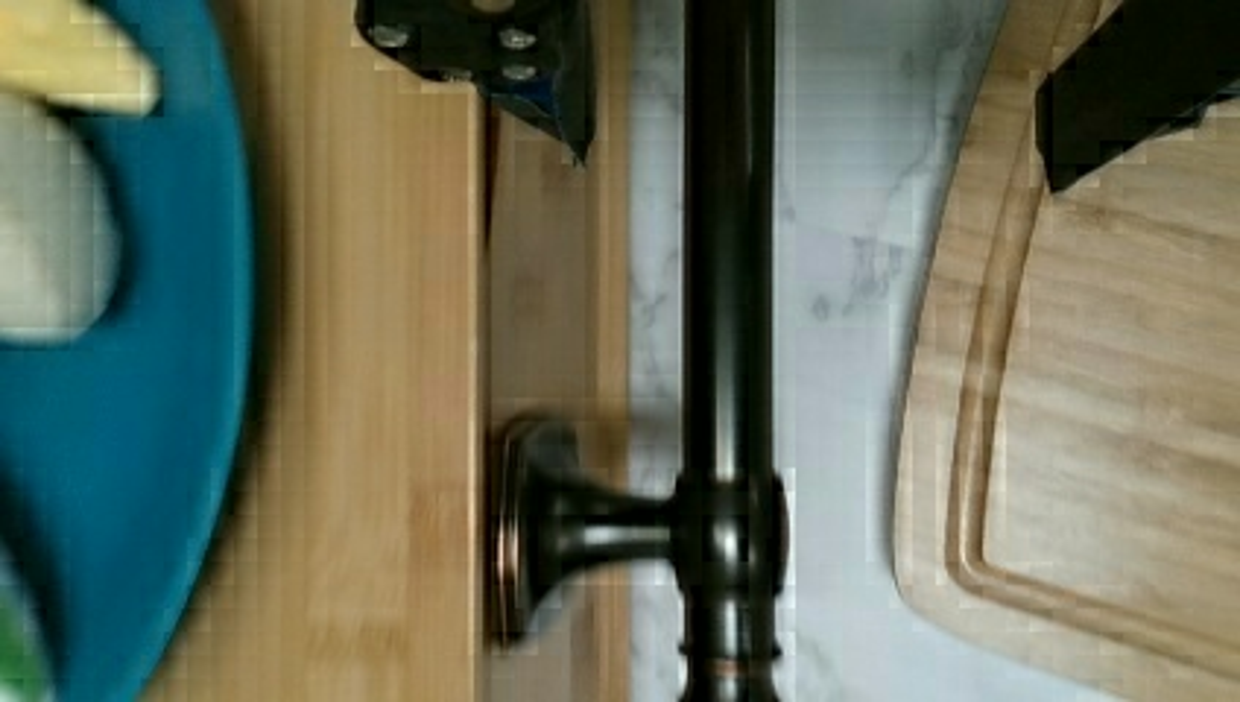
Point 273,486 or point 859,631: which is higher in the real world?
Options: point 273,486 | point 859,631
point 273,486
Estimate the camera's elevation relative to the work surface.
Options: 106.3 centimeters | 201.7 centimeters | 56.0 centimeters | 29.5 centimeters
29.5 centimeters
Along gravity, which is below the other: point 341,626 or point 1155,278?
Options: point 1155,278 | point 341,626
point 1155,278
